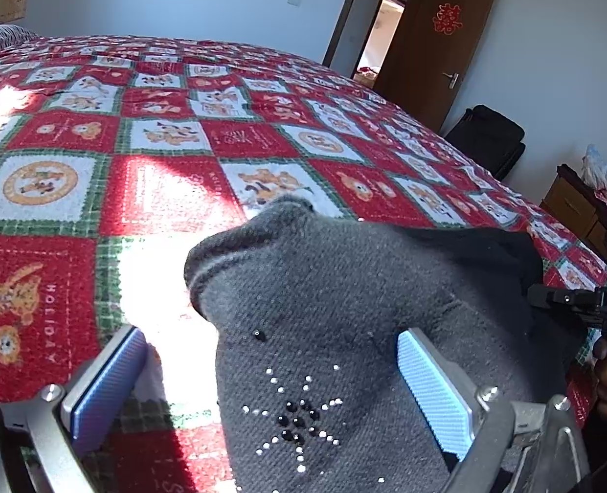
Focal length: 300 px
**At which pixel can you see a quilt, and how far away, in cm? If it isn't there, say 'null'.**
(49,183), 13cm

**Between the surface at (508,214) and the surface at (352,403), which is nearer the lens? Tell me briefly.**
The surface at (352,403).

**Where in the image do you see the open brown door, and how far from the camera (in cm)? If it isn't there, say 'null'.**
(440,47), 204cm

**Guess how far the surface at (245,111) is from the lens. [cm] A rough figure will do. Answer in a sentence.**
That's 36cm.

